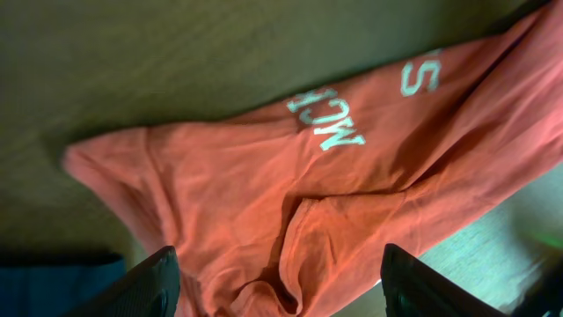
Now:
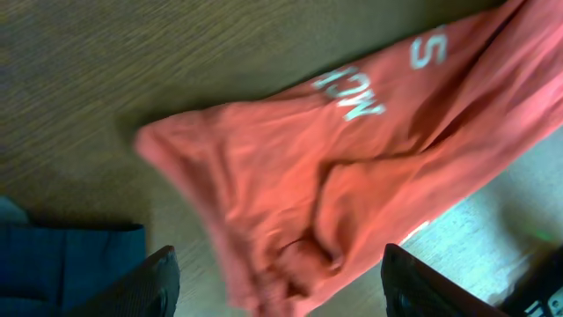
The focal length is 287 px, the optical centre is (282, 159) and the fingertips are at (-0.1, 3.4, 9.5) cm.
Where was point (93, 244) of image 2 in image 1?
[61, 281]
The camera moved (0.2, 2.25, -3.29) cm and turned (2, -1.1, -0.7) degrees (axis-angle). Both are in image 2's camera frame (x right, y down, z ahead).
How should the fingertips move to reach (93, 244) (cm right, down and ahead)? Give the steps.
In image 1: (61, 281)
Lens distortion: small
With the camera's turn undone = (61, 281) rotated by (-2, 1.1, 0.7) degrees = (65, 288)
Disparity in y = 288 − 244 = 44 px
Pixels from centre = 288 − 159 = 129 px
Depth = (focal length × move down − pixels from centre × move ahead) / disparity = (287 × 2.25 − 129 × (-3.29)) / 44 = (645.75 − (-424.41)) / 44 = 1070.16 / 44 = 24.3 cm
Right of the camera ≈ -16.2 cm
Down from the camera ≈ 7.3 cm
From the fingertips = (right, down, depth) − fingertips = (-16.2, 7.3, 24.3) − (-0.1, 3.4, 9.5) = (-16.1, 3.9, 14.8) cm
Between the fingers? no
